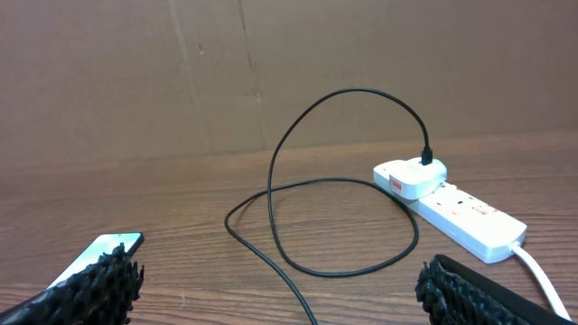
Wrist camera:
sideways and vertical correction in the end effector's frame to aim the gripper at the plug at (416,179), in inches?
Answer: right 6.4 inches and down 4.0 inches
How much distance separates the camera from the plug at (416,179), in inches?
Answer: 14.5 inches
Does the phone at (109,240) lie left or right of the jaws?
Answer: left
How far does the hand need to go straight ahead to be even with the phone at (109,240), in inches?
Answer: 10.3 inches
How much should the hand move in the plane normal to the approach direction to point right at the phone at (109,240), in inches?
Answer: left 10.1 inches and down 8.2 inches
